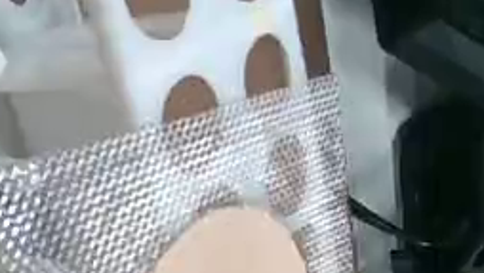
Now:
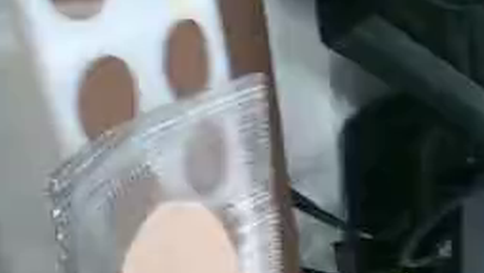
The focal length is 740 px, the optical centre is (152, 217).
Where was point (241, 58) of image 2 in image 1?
hidden
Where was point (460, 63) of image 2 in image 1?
out of view
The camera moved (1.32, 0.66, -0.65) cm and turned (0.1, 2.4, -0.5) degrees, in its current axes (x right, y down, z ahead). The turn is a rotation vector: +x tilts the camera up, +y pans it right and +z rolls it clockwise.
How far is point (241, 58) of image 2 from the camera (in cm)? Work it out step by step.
Match in image 1: hidden, so can't triangulate
Estimated depth ~ 38.6 cm
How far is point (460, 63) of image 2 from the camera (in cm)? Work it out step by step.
Match in image 1: out of view, so can't triangulate
Estimated depth ~ 44.2 cm
